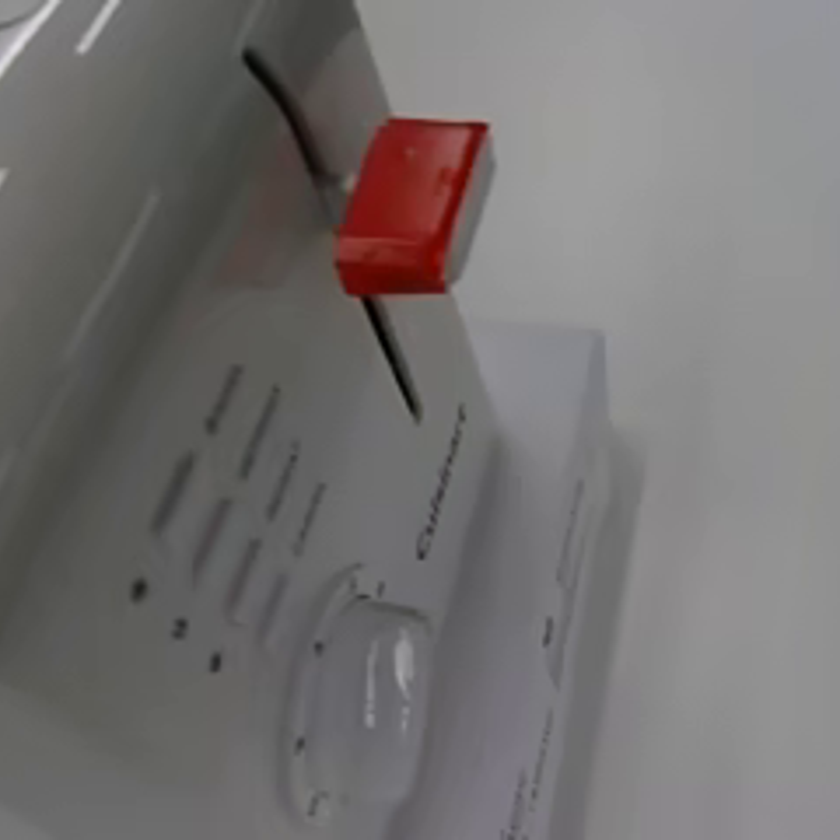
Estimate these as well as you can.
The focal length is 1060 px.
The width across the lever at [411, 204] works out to 2 centimetres.
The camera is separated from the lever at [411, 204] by 18 centimetres.
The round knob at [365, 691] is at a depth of 22 centimetres.
